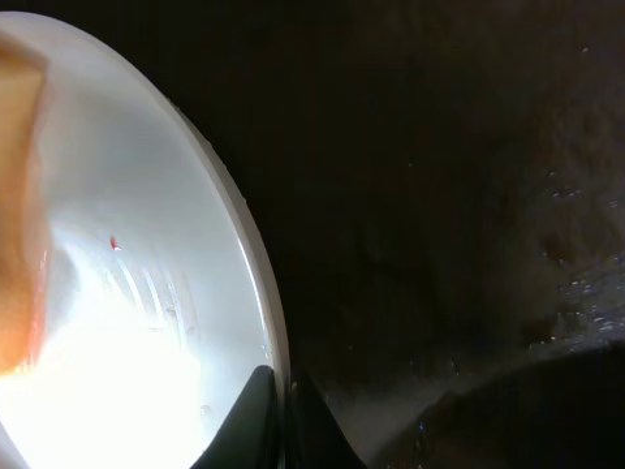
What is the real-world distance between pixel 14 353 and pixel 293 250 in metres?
0.12

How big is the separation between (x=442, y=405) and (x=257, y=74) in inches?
3.49

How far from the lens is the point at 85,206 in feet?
0.42

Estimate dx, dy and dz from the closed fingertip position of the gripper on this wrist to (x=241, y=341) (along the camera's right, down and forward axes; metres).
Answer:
(-0.011, -0.006, 0.016)

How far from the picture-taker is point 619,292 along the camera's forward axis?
3.22 inches

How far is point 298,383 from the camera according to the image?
0.08 metres

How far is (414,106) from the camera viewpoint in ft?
0.30

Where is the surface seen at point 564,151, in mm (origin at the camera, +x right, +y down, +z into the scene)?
(47, -15, 82)

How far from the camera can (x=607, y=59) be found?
7.8cm

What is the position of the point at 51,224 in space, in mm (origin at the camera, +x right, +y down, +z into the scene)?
(-87, -3, 134)

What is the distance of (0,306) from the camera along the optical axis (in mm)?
136

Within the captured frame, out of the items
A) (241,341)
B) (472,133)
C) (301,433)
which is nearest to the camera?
(301,433)

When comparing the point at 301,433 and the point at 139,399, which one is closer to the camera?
the point at 301,433

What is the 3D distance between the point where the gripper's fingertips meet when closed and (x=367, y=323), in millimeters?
25

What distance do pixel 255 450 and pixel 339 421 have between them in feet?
0.17

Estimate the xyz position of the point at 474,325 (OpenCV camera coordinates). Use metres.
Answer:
(0.034, 0.019, 0.091)

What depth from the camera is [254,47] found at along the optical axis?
0.335 feet

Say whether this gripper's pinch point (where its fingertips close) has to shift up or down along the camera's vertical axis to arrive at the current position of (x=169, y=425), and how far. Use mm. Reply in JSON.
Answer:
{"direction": "down", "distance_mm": 23}

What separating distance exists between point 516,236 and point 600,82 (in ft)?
0.10

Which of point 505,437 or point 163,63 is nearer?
point 505,437

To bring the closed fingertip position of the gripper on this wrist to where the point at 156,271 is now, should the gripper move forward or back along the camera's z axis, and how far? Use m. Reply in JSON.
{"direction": "forward", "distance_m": 0.025}

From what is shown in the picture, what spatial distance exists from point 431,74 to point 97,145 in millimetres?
96

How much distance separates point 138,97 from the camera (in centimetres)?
11.4

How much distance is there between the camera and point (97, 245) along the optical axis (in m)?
0.13

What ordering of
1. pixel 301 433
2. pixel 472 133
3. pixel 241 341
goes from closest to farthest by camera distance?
pixel 301 433
pixel 472 133
pixel 241 341

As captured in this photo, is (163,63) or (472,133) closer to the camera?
(472,133)

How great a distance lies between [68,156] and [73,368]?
0.07 m
